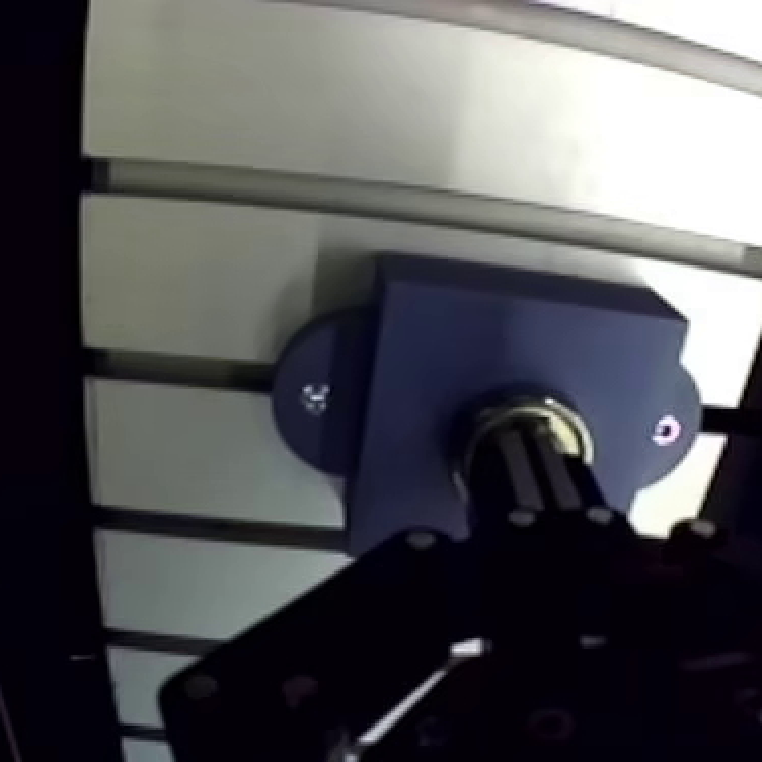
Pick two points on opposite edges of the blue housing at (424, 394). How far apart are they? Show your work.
Actual span: about 10.3 cm
Edge pixels: (274, 423), (680, 347)
Apparent span = sqrt((680 - 274)^2 + (423 - 347)^2) = 413 px
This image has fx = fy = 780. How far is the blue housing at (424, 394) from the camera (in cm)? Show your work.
Depth = focal length * actual span / apparent span = 780 * 10.3 / 413 = 19.5 cm
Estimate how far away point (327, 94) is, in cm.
17.2
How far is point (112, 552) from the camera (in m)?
0.22
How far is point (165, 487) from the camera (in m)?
0.21
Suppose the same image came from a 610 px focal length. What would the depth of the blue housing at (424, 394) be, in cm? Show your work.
Depth = focal length * actual span / apparent span = 610 * 10.3 / 413 = 15.2 cm
